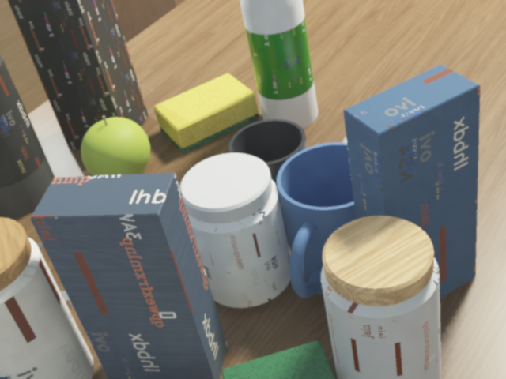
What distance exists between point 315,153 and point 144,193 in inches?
7.39

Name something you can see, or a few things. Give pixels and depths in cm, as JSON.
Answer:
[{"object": "sponge", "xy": [206, 113], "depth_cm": 76.1}]

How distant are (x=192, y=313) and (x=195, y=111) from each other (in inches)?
13.18

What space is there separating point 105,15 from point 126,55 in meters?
0.059

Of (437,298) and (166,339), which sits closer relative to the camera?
(437,298)

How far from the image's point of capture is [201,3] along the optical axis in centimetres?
106.4

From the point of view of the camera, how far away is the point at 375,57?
2.807 ft

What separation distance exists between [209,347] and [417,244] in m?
0.171

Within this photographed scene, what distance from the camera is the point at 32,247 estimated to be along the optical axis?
0.489 m

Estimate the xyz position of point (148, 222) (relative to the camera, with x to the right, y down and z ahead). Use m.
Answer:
(-0.062, 0.019, 0.427)

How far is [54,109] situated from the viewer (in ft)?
2.558

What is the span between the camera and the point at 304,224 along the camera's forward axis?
0.528 meters

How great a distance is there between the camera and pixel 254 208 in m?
0.525

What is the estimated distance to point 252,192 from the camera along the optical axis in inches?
20.66

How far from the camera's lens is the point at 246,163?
553 mm

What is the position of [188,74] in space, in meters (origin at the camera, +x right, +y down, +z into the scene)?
(-0.080, -0.143, 0.903)

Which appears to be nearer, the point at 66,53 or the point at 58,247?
the point at 58,247

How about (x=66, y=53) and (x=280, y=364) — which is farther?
(x=66, y=53)
